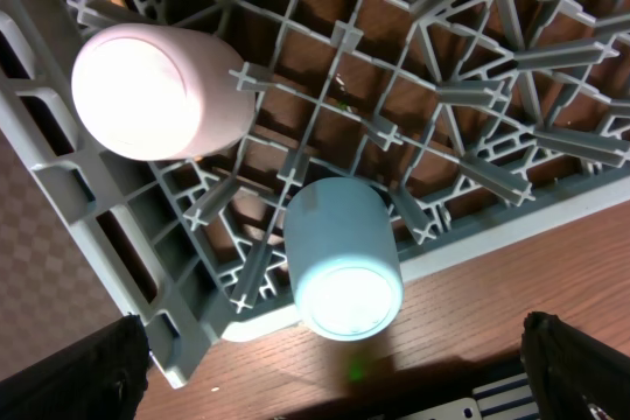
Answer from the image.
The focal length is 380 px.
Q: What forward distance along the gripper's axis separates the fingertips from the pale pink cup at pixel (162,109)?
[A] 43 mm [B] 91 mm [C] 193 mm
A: [B]
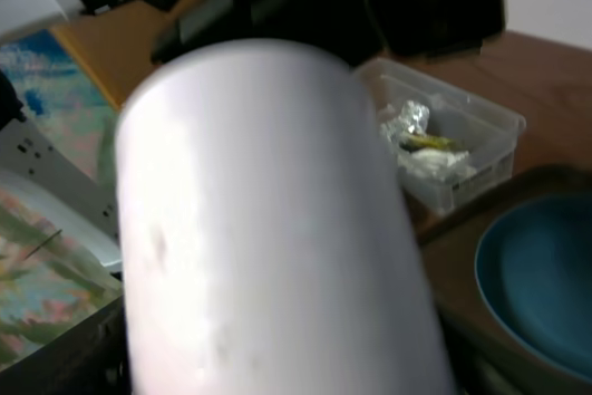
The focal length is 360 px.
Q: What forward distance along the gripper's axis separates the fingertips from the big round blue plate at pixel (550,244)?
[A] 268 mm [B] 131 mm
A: [A]
